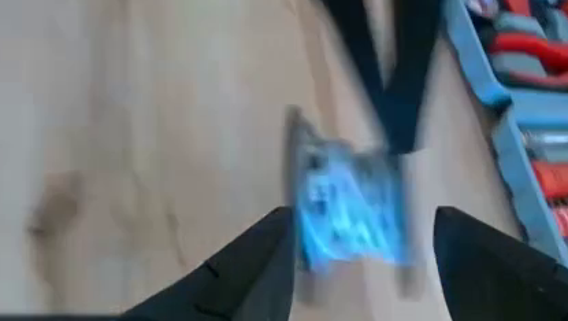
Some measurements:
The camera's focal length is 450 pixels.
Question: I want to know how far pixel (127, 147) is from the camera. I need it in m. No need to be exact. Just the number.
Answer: 0.20

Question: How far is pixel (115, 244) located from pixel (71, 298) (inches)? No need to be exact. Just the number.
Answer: 1

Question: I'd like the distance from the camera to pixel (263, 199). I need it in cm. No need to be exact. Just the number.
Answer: 21

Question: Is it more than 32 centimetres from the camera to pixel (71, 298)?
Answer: No

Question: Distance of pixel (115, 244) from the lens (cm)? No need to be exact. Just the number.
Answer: 18

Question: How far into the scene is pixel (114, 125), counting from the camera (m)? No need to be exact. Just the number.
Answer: 0.20

